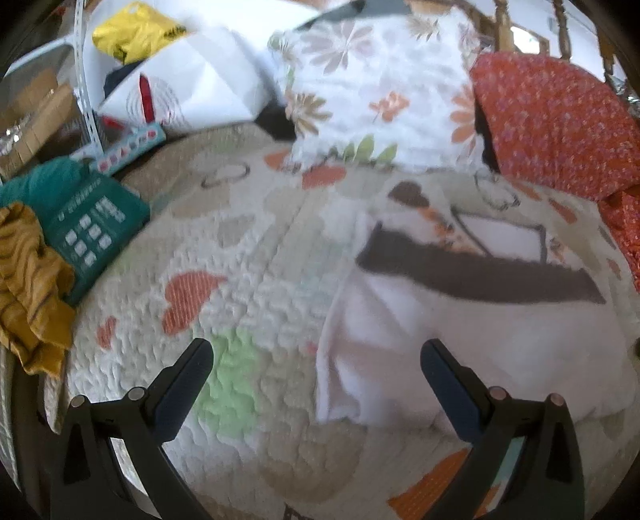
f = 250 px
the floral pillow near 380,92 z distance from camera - 0.385 metres
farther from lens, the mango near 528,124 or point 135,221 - Not in frame
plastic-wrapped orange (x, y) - Plastic-wrapped orange not visible
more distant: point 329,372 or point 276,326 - Point 276,326
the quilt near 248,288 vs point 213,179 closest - The quilt near 248,288
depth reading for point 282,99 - 0.627 metres
